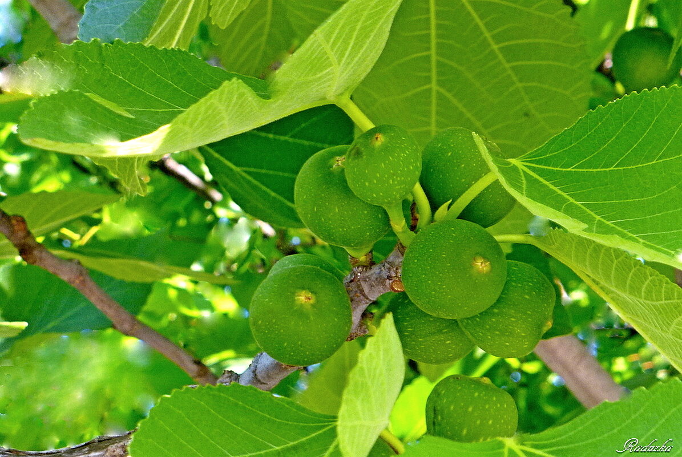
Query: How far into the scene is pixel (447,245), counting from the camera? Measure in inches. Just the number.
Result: 14.2
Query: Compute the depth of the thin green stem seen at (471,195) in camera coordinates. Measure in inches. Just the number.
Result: 15.2
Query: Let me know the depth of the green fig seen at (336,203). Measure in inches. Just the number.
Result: 14.9
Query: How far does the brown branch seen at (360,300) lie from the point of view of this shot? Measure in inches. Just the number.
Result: 16.0
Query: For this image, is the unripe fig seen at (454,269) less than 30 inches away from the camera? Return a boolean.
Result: true
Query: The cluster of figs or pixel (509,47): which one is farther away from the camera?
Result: pixel (509,47)
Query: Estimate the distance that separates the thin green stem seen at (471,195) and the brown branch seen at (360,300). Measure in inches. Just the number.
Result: 2.4
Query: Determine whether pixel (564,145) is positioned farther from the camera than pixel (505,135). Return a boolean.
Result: false
